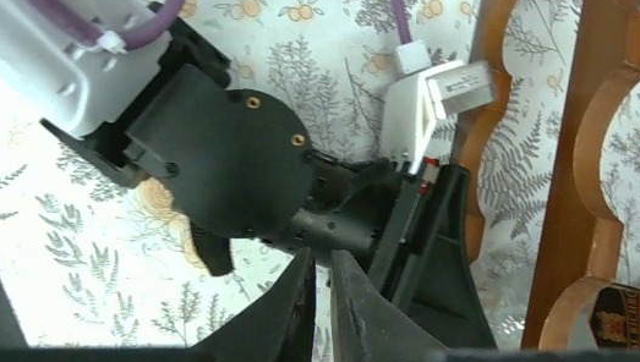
Determine the distance from the spot at pixel x=459, y=4 to the spot at pixel x=518, y=193.
(1) 31.7 cm (2) 14.6 cm (3) 69.1 cm
=> 2
Determine the distance from the spot at pixel x=250, y=45 to the spot at pixel x=442, y=39.
(1) 1.5 cm (2) 6.6 cm (3) 13.8 cm (4) 3.1 cm
=> 3
Determine the distance from the spot at pixel x=72, y=84 to the spot at pixel x=154, y=246.
(1) 41.5 cm (2) 9.0 cm (3) 24.9 cm (4) 15.0 cm
=> 4
How far into the scene is the spot at pixel x=63, y=110, counting from the camera?
(1) 36.6 cm (2) 20.7 cm
=> 2
